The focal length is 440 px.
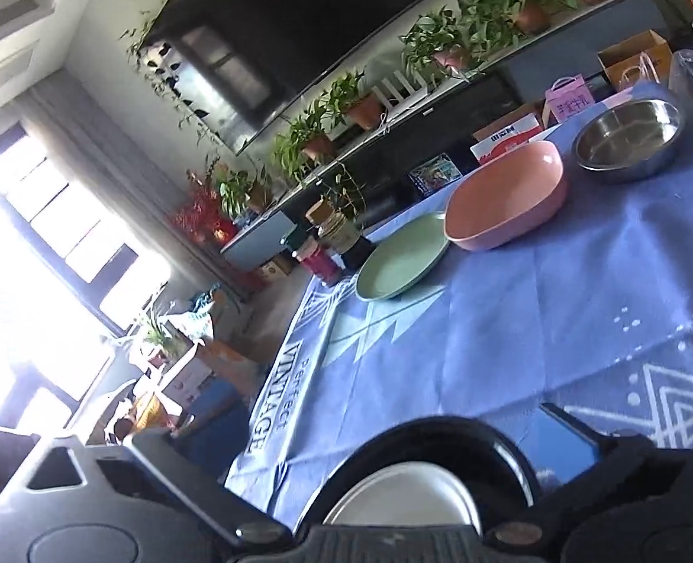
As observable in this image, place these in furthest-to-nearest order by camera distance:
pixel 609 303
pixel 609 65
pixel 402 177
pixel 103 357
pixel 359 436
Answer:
pixel 103 357 > pixel 402 177 > pixel 609 65 > pixel 359 436 > pixel 609 303

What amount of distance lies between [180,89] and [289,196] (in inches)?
32.64

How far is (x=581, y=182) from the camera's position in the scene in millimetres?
330

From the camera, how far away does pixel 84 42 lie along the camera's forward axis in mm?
1989

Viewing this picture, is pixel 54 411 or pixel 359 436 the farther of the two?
pixel 54 411

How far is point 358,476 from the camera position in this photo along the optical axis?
0.747 feet

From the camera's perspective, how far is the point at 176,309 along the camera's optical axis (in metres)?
2.380

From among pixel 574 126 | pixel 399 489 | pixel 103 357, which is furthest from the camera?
pixel 103 357

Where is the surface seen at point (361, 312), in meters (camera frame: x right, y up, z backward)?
(0.015, -0.032, -0.452)

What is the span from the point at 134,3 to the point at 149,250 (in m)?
1.409

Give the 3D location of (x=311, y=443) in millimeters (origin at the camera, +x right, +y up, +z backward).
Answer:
(-31, -134, -348)

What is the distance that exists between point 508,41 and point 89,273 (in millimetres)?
2374

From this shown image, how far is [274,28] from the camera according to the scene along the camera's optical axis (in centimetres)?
160.1

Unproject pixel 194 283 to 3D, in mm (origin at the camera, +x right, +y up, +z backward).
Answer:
(-895, -5, -2481)

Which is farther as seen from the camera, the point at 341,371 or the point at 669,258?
the point at 341,371

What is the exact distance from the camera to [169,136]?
2261 millimetres

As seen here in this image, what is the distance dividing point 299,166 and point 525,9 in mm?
1137

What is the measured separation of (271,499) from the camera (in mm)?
329

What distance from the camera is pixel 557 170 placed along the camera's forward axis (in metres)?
0.343

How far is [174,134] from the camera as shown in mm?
2242

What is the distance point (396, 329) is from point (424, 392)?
93 millimetres

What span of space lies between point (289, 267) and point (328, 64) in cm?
114.4

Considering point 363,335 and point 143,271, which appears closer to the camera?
point 363,335
